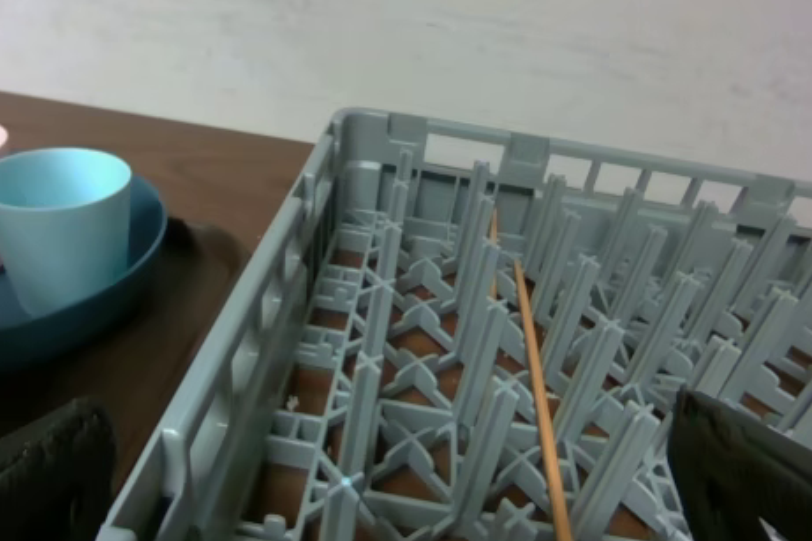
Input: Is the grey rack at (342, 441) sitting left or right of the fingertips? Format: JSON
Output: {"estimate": "left"}
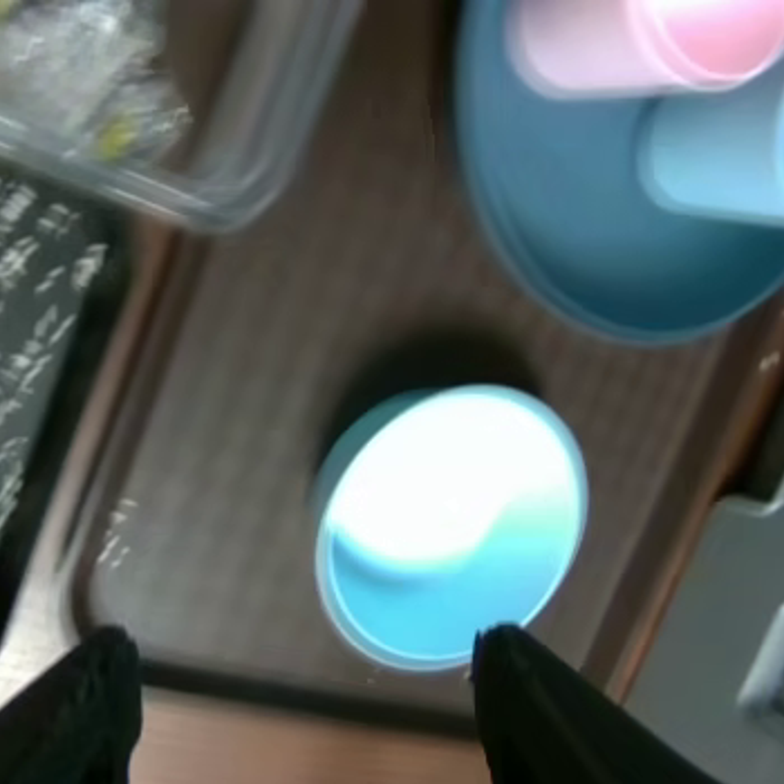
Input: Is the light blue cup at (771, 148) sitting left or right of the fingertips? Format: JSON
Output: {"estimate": "right"}
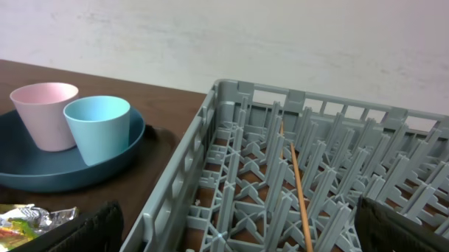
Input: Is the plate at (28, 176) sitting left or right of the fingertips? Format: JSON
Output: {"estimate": "left"}
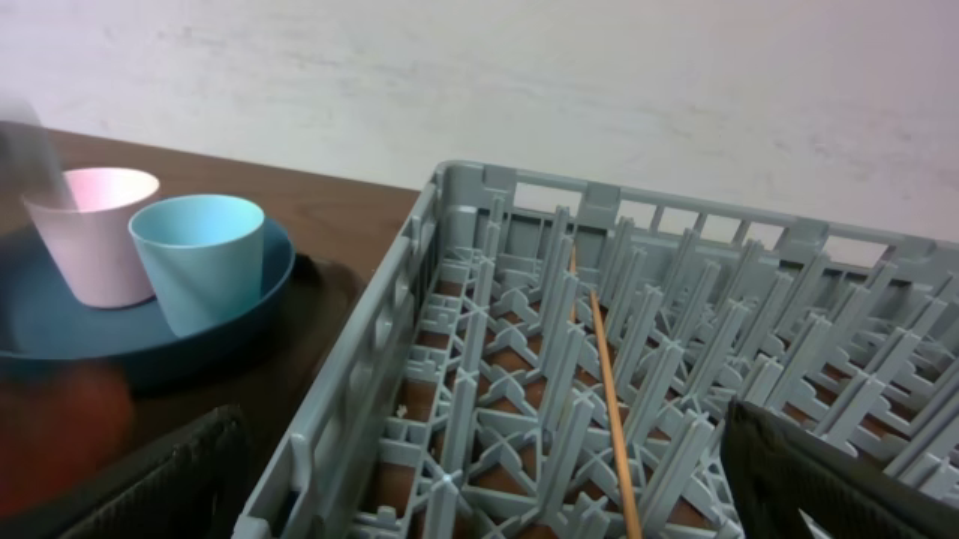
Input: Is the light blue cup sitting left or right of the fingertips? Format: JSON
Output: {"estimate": "left"}
